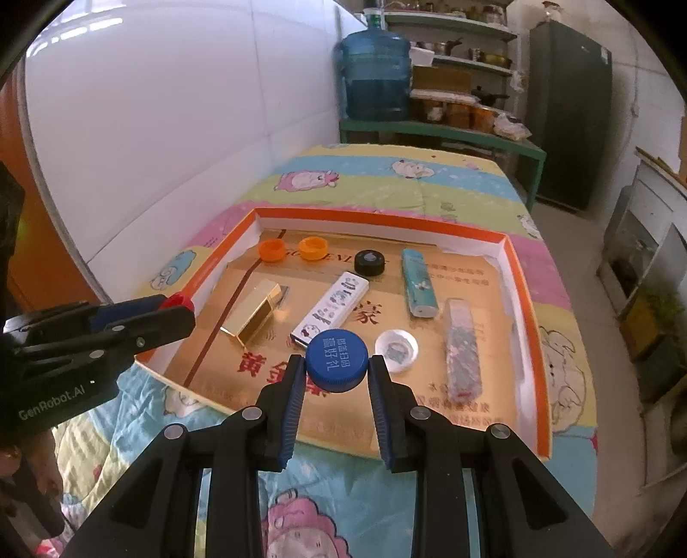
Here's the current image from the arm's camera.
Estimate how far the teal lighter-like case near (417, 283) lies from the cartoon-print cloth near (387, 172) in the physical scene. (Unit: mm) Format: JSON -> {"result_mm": 315}
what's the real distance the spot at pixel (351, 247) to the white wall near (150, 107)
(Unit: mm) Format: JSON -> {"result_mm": 325}
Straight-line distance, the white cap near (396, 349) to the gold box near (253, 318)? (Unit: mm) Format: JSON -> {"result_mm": 113}
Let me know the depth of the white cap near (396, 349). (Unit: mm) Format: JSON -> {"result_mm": 182}
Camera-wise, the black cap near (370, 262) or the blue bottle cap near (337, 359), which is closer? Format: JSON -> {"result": "blue bottle cap"}
